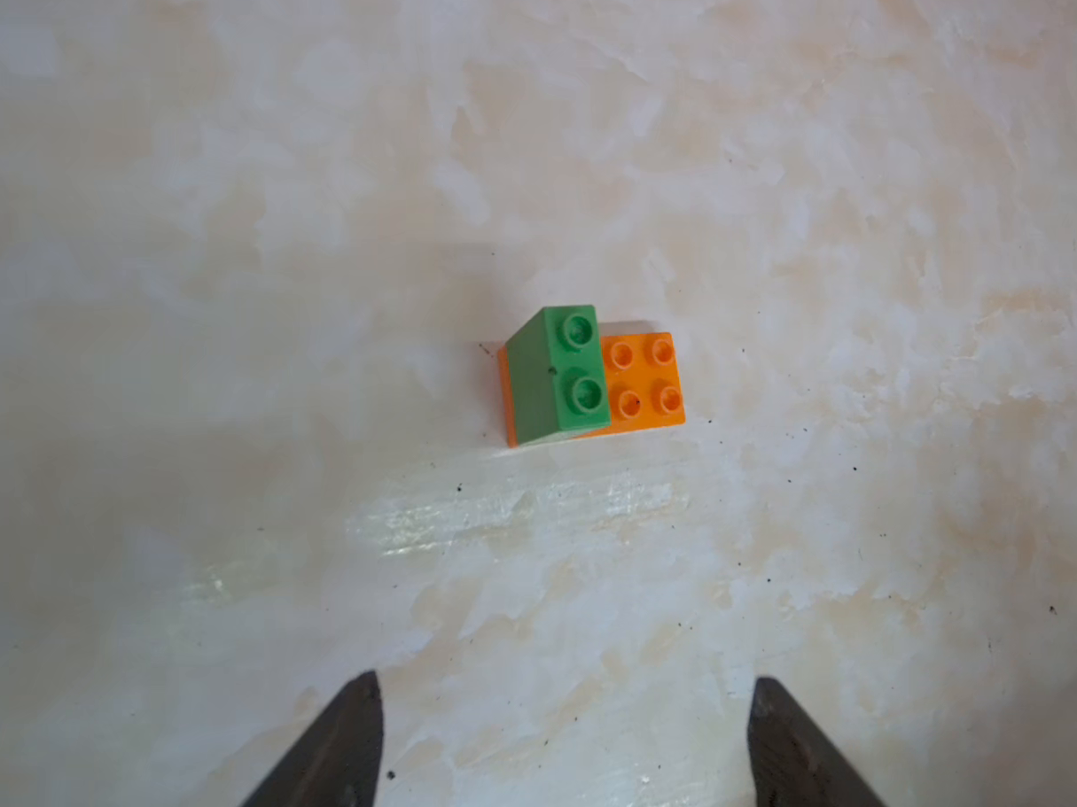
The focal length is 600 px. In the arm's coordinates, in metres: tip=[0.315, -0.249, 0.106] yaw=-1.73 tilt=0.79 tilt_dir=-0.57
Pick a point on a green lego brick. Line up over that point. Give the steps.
Green lego brick: at (561, 407)
Spot straight below the gripper: (449, 616)
Offset right in the image ≈ 0.017 m
Offset up in the image ≈ 0.052 m
Image right, in the arm's axes = (cos(yaw), sin(yaw)) = (cos(-1.73), sin(-1.73)) = (-0.159, -0.987)
Image up, in the arm's axes = (-sin(yaw), cos(yaw)) = (0.987, -0.159)
Move = offset right × image right + offset up × image up = 0.017 × (-0.159, -0.987) + 0.052 × (0.987, -0.159) = (0.049, -0.025) m
New position = tip + move = (0.315, -0.249) + (0.049, -0.025) = (0.364, -0.274) m
Length of the move = √(0.049² + (-0.025)²) = 0.055 m
Already lined up (within 0.02 m)? 0.055 ≥ 0.02, so no
